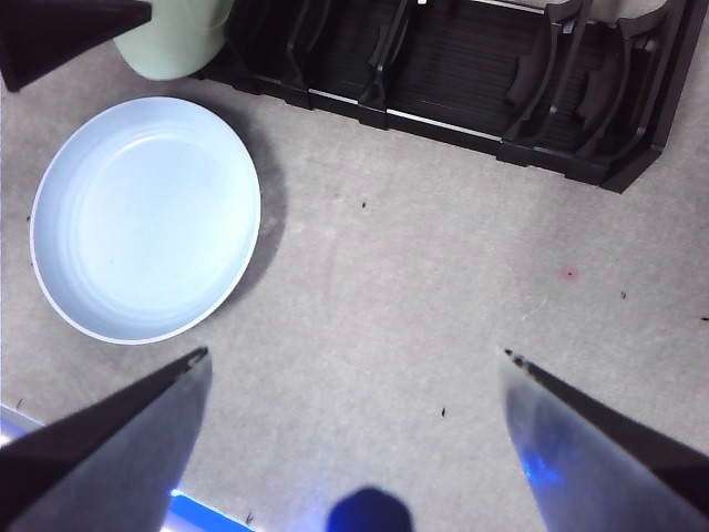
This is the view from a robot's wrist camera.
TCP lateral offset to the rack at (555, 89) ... 126 mm right
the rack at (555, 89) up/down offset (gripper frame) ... 61 mm up
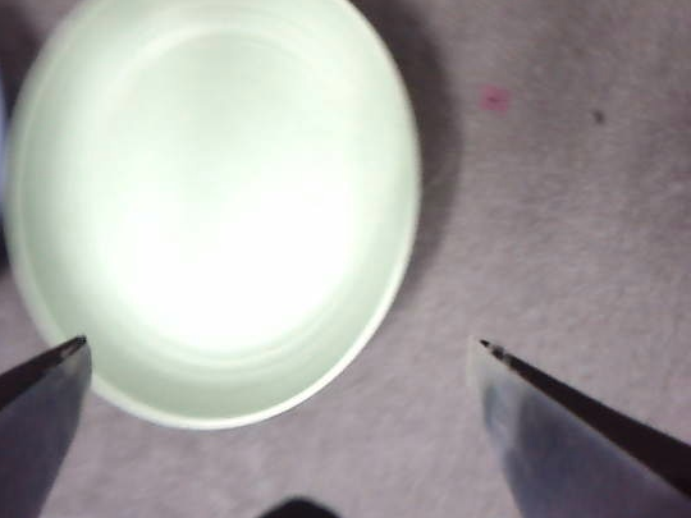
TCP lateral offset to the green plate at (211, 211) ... 37 mm left
